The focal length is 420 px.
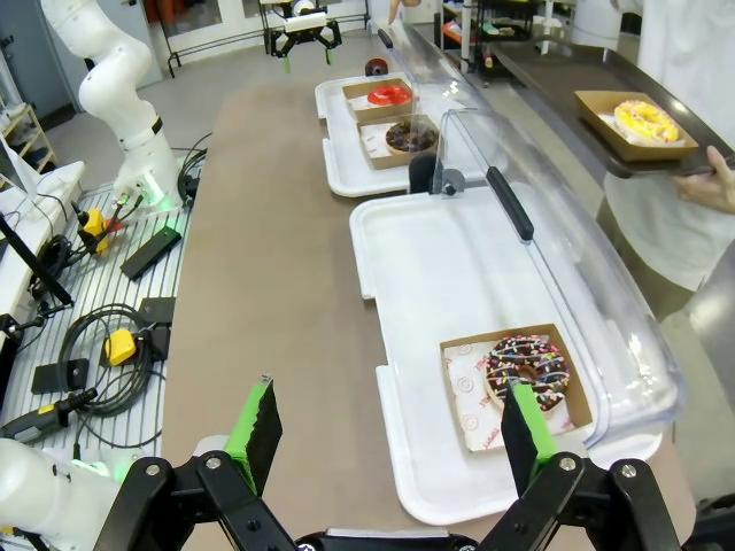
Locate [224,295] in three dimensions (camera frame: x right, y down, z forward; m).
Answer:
(-0.201, 0.015, 0.567)

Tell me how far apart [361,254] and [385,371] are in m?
0.18

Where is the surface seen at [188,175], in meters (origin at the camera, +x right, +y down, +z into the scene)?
(-0.447, -0.273, 0.960)

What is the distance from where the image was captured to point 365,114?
0.81 metres

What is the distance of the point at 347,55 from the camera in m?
3.23

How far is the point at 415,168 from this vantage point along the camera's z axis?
619 millimetres

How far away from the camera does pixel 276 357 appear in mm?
501

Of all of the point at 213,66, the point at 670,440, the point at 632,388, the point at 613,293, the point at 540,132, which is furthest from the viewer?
the point at 213,66

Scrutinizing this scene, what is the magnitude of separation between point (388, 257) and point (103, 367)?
553mm

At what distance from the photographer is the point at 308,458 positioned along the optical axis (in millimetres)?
420

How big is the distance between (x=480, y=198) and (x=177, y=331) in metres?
0.49

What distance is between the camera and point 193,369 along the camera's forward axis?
49.7 cm

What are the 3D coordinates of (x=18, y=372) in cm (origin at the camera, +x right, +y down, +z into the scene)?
(-74.9, 18.8, 66.3)

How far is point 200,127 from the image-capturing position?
264.6 cm

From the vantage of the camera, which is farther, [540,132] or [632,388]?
[540,132]

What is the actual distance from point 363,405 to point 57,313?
751 mm

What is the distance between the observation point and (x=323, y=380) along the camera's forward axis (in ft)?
1.57

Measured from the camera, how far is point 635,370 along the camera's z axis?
0.26 meters

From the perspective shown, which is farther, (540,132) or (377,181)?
(540,132)

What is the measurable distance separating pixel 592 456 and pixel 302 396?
326mm

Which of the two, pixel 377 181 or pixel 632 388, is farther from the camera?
pixel 377 181

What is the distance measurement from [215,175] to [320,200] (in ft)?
0.79

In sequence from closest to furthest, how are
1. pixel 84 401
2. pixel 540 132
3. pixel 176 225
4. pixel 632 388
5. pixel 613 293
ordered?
pixel 632 388 < pixel 613 293 < pixel 84 401 < pixel 176 225 < pixel 540 132
